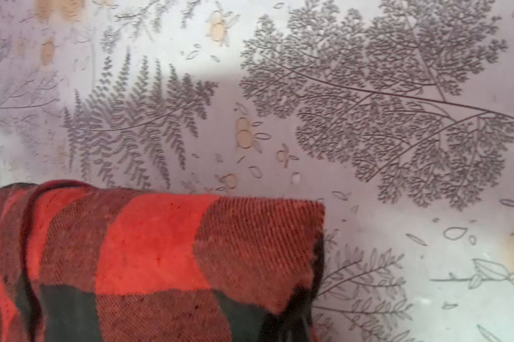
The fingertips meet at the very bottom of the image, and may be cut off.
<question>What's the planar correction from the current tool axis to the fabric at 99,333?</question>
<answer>Left 6.5 cm, down 2.4 cm</answer>
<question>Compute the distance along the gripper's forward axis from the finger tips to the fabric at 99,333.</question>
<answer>About 1.8 cm</answer>
